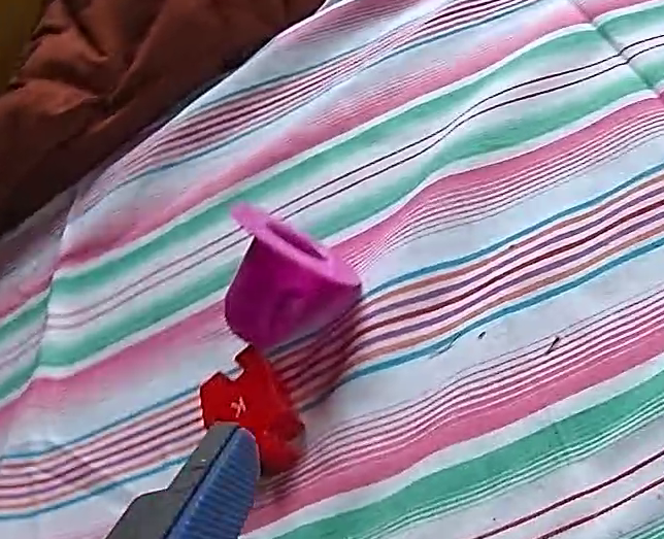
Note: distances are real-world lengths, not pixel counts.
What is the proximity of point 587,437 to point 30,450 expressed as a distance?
10.04 inches

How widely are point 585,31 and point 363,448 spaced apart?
22.9cm

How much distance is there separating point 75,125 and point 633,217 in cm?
35.0

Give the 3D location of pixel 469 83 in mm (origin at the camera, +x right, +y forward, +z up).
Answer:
(66, 301, 93)

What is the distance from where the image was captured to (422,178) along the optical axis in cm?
27.2

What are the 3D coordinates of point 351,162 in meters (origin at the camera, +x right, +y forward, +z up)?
(0.009, 0.303, 0.051)

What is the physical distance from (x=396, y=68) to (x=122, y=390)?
215mm

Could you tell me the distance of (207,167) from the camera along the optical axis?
35.2cm

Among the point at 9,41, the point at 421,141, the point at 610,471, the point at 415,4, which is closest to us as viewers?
the point at 610,471

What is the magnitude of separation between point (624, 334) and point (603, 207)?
0.184 feet

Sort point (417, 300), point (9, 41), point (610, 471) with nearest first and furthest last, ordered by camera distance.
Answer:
point (610, 471), point (417, 300), point (9, 41)

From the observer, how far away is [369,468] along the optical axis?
8.07 inches

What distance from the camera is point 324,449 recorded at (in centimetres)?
21.7

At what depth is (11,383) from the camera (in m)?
0.32

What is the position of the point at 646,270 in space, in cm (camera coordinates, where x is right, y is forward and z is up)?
(10.8, 20.0, -0.1)

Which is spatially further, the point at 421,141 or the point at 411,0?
the point at 411,0

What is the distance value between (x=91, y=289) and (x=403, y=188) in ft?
0.59

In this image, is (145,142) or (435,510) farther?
(145,142)

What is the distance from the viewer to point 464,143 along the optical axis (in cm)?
26.9

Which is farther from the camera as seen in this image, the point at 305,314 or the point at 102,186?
the point at 102,186

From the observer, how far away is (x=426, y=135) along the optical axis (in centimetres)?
29.2

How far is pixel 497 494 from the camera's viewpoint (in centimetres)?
18.0

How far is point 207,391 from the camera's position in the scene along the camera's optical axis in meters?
0.24
